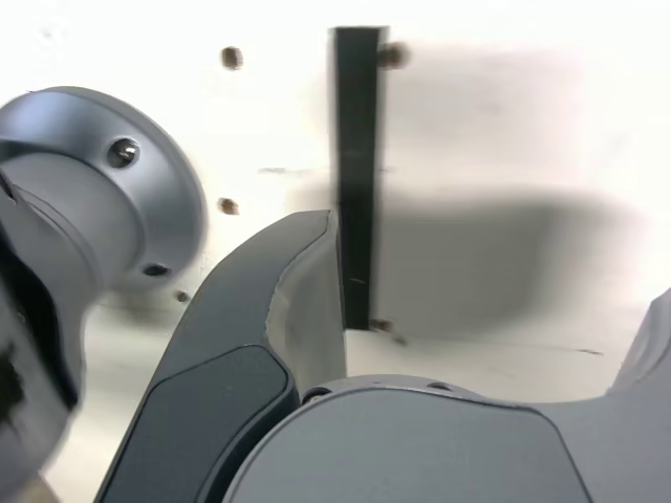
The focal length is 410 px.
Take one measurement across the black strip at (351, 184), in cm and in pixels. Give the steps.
True size: about 14.4 cm
Endpoints: (345, 324), (359, 27)
Size in pixels = sqrt((359 - 345)^2 + (324 - 27)^2) = 297 px
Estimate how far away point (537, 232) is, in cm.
18.3
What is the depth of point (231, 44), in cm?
15.8
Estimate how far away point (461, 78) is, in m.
0.154
